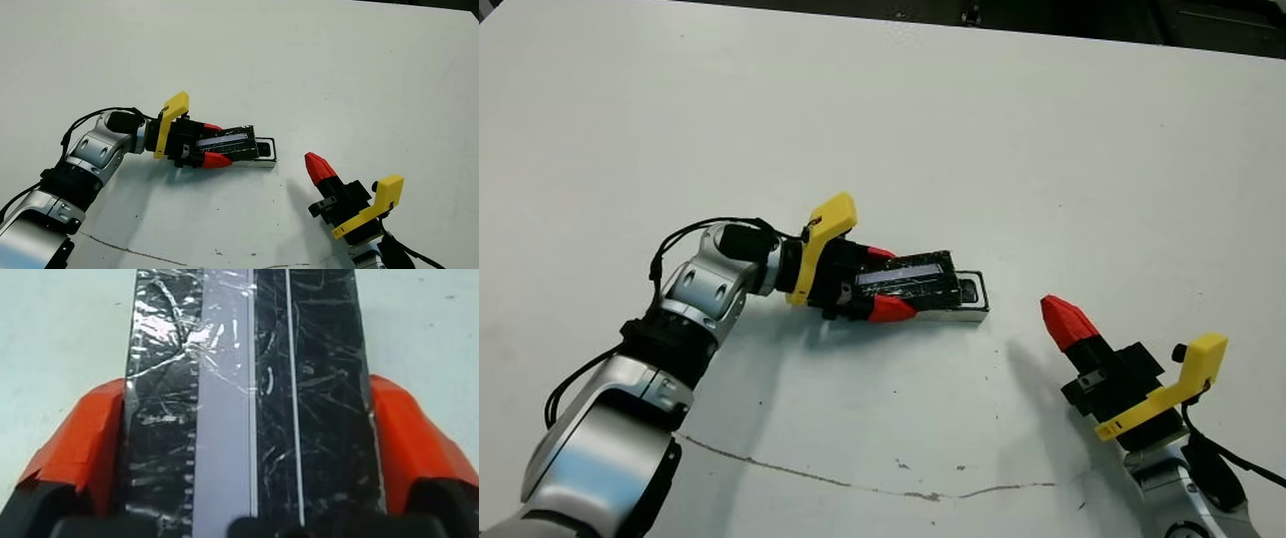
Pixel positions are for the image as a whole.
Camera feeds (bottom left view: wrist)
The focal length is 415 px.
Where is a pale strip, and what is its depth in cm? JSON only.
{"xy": [230, 367], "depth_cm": 11.1}
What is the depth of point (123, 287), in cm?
16.8
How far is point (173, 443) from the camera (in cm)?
10.3
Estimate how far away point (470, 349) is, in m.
0.165
